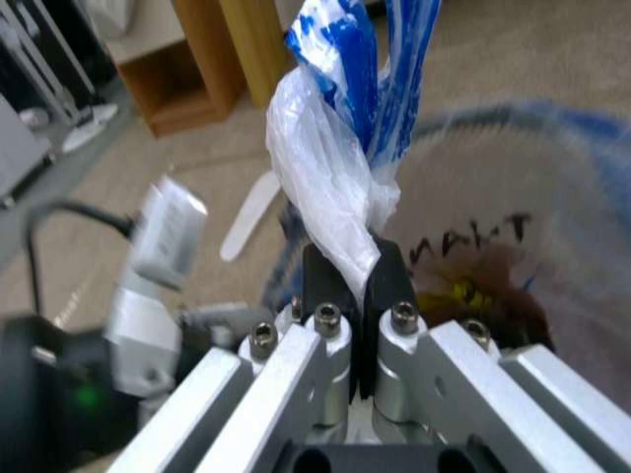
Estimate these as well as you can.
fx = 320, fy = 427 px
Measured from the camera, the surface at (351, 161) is 11 centimeters away.
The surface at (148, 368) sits 18 centimeters from the camera.
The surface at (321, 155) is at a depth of 11 centimeters.
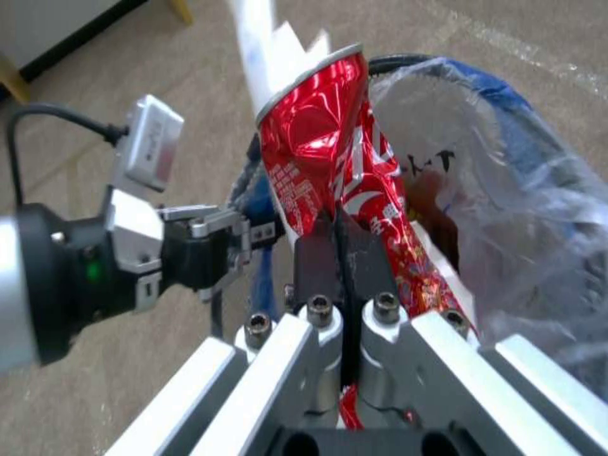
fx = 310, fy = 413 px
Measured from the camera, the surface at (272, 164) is 14 centimeters away.
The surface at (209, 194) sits 82 centimeters from the camera.
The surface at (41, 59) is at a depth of 146 centimeters.
